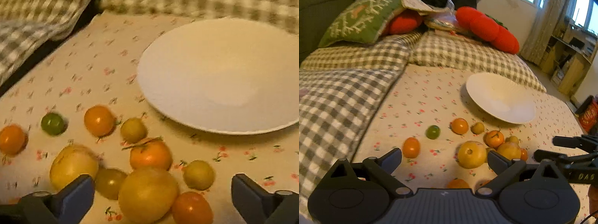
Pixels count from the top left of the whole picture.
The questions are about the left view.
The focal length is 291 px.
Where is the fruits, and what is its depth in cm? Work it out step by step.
Location: (147, 193)
Opposite edges: (123, 182), (170, 208)
Size in pixels = √((170 - 123)² + (208 - 182)²) = 54 px
True size ≈ 4.3 cm
Distance = focal length · true size / size in pixels = 291 · 4.3 / 54 = 23.2 cm
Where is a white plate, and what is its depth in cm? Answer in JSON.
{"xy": [226, 77], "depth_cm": 35.2}
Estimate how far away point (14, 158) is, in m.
0.304
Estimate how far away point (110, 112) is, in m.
0.312
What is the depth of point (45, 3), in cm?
49.3
